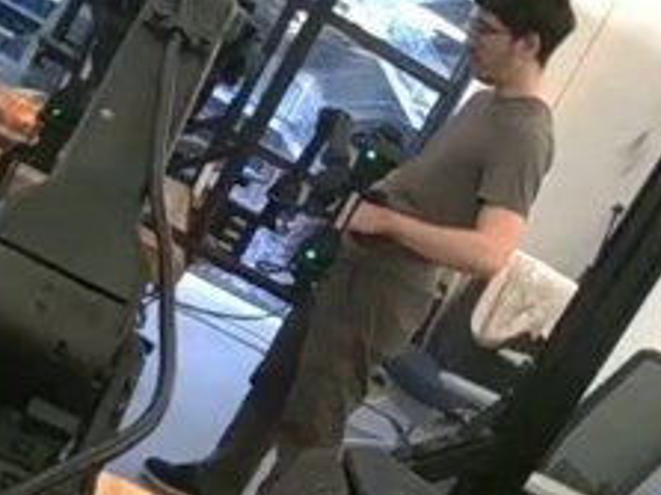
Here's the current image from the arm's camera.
Q1. distance from camera to the surface at 380,63 in inches?
A1. Approx. 182.3 in

Q2. Camera distance of the surface at 40,318 in inches?
A2. Approx. 13.0 in

Q3. Less than 20 in between the lens and the surface at 117,484? True or false?
A3. False

Q4. Find the depth of the surface at 632,440. Report lengths in inches.
A4. Approx. 97.4 in

Q5. What's the distance to the surface at 63,300 from the camera position in inches?
A5. Approx. 13.3 in

